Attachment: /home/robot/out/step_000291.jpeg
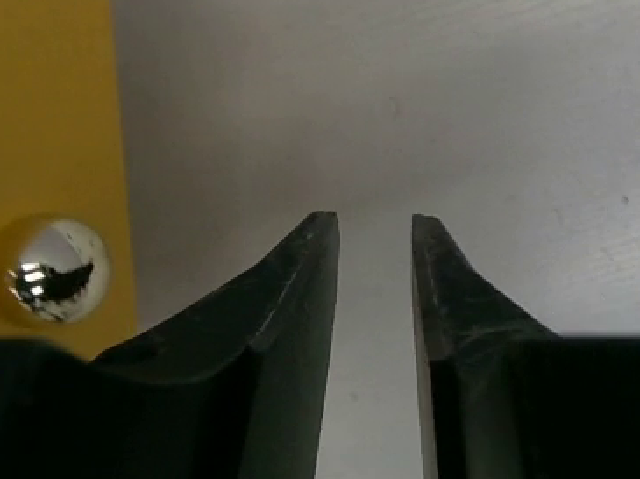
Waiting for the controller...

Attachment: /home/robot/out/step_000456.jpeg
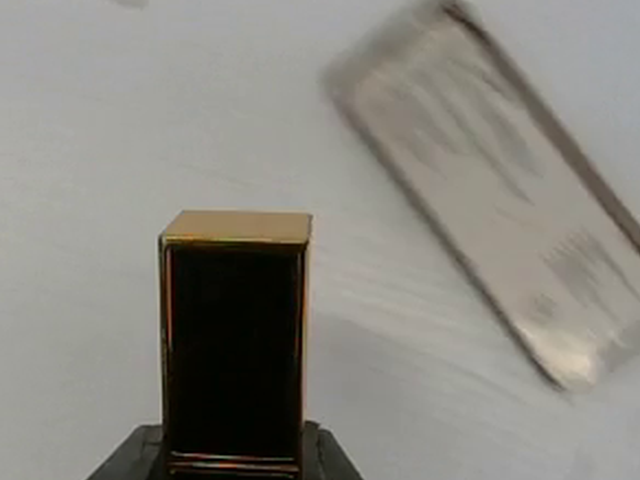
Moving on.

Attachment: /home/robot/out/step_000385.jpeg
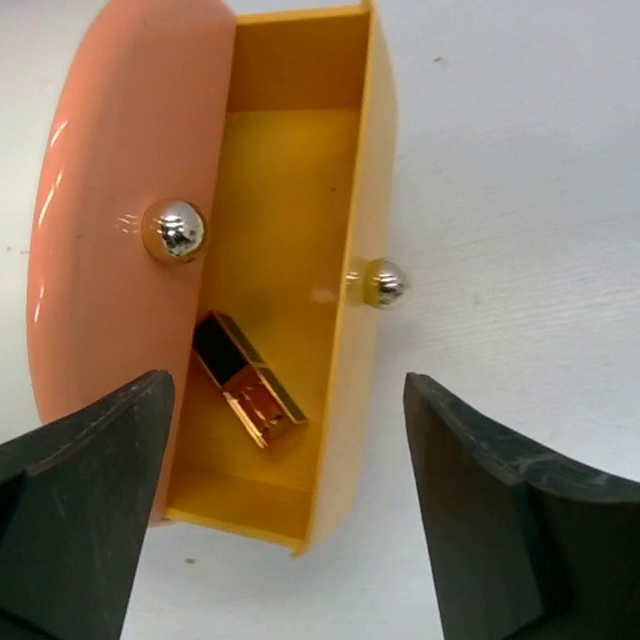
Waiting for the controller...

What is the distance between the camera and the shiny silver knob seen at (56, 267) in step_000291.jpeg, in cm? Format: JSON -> {"answer_cm": 13}
